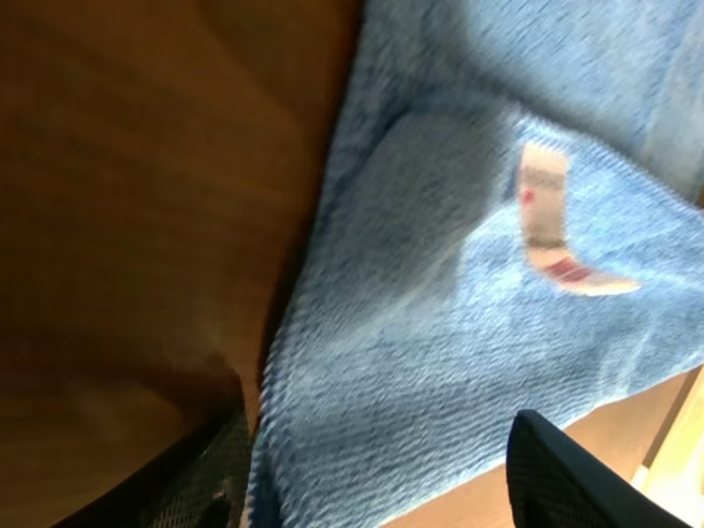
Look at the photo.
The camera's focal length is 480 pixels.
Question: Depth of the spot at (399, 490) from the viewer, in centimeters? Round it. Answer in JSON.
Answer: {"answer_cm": 12}

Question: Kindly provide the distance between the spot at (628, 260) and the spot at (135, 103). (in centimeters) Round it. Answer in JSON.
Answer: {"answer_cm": 17}

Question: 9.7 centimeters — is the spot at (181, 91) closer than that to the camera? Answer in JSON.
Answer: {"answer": true}

